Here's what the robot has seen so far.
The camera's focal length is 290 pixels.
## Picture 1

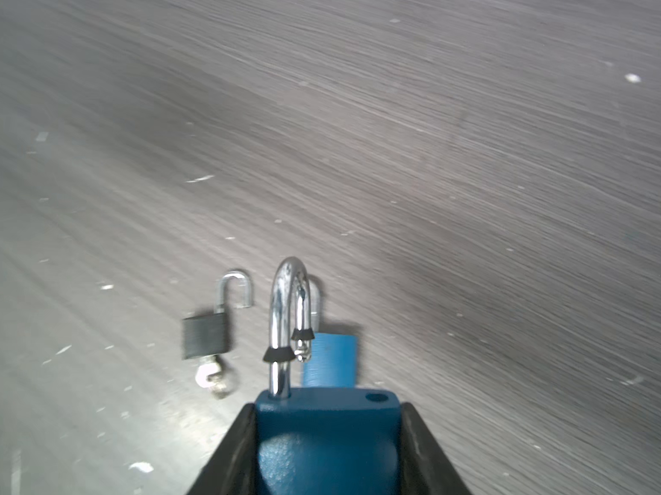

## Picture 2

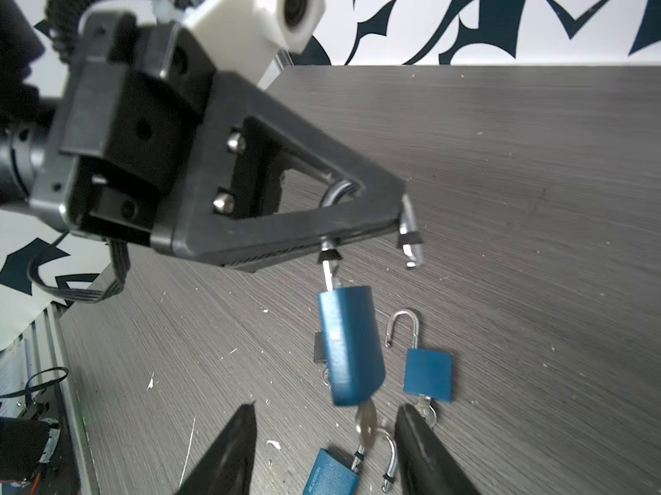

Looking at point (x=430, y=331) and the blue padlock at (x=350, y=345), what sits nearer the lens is the blue padlock at (x=350, y=345).
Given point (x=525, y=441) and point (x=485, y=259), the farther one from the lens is point (x=485, y=259).
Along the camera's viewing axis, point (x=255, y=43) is 5.4 inches out.
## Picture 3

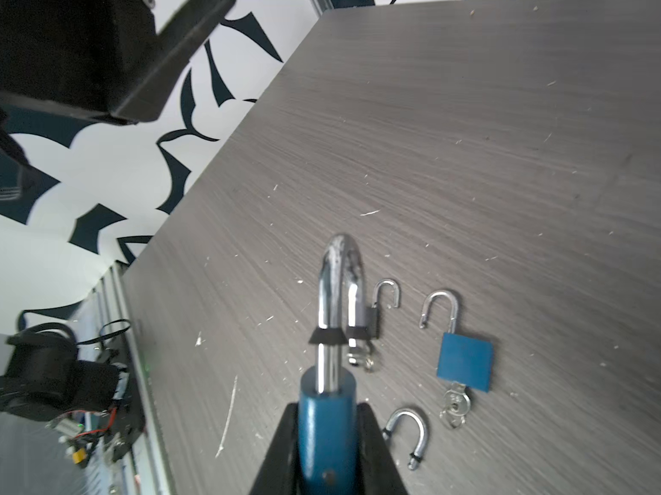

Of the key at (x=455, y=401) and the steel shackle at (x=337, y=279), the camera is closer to the steel shackle.
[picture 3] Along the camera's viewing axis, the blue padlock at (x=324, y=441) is 2.6 inches out.
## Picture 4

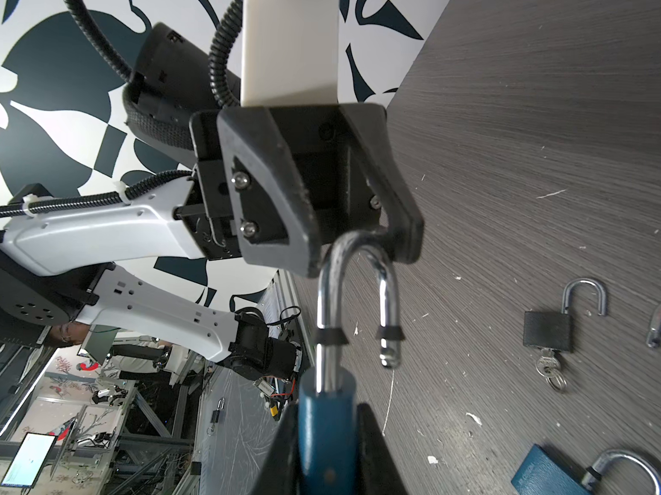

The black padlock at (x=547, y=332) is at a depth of 9.2 inches.
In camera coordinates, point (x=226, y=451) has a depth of 24.9 inches.
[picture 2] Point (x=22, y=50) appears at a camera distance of 4.4 inches.
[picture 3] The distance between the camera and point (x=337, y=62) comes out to 21.2 inches.
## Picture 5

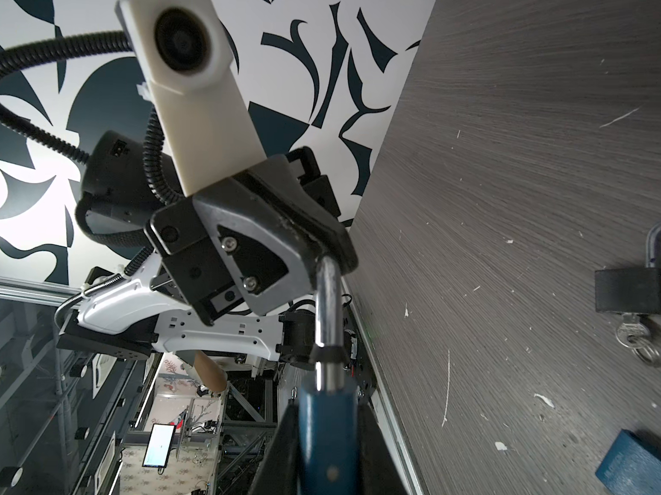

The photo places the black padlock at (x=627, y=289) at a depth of 7.5 inches.
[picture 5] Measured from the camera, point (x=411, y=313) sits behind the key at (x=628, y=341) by 8.9 inches.
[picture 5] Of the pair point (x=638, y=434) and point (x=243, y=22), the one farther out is point (x=243, y=22).
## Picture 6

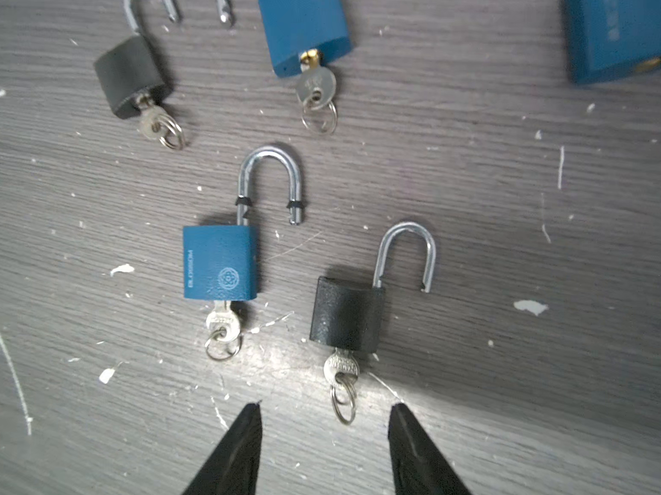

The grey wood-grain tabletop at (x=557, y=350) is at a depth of 4.9 inches.
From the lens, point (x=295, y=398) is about 5.8 inches away.
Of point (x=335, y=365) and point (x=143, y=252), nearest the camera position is point (x=335, y=365).
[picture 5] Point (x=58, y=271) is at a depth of 27.0 inches.
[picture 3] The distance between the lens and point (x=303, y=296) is 13.7 inches.
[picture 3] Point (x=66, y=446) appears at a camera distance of 17.1 inches.
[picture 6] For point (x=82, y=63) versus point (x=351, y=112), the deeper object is point (x=82, y=63).
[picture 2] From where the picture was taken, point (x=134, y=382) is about 14.9 inches away.
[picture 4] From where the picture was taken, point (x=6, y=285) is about 11.3 inches away.
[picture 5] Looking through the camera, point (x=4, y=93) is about 20.8 inches away.
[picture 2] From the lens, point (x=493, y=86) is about 15.9 inches away.
